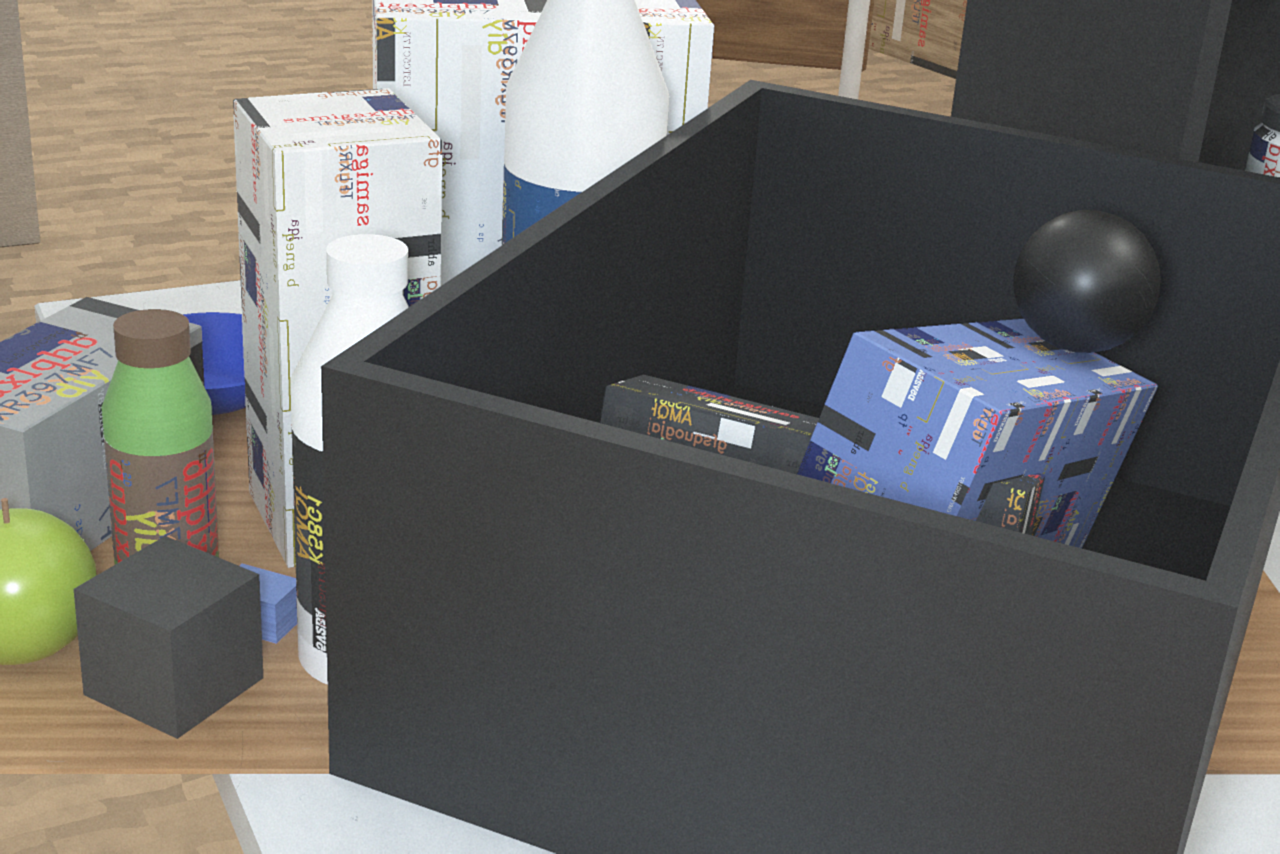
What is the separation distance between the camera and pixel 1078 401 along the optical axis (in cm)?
73.3

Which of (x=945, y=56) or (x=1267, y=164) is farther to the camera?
(x=945, y=56)

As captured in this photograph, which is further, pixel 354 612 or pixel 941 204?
pixel 941 204

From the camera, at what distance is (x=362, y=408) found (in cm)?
61.3

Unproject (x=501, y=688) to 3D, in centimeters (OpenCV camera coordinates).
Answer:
(-4.8, 9.1, 63.8)

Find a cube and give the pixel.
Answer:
(169, 635)

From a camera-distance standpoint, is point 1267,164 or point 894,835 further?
point 1267,164

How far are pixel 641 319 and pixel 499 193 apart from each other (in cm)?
11.9

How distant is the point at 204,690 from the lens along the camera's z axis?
710mm

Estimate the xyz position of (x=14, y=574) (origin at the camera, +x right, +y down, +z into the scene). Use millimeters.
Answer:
(-241, 57, 709)

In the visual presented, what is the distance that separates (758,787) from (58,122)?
3.670 m

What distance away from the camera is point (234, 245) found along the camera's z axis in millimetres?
3398

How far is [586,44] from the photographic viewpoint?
81.8 cm

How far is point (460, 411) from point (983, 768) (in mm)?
200

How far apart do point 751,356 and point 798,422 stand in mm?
245

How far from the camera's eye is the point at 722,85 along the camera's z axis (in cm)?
450.0

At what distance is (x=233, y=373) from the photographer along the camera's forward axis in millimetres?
979

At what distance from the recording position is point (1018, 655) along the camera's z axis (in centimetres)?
54.7
